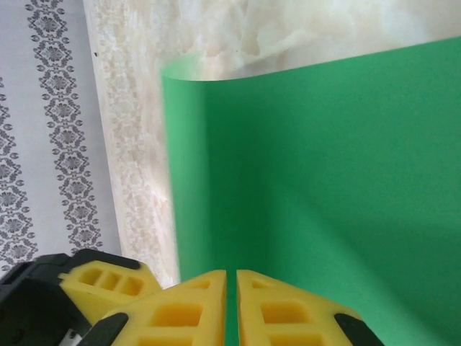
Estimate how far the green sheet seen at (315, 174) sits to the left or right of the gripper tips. right by 3.1 cm
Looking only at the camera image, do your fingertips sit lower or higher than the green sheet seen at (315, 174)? lower
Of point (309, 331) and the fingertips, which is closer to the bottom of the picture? point (309, 331)
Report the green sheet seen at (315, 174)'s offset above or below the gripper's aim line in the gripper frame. up by 2.7 cm
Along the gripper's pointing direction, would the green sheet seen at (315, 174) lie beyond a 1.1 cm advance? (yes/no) yes
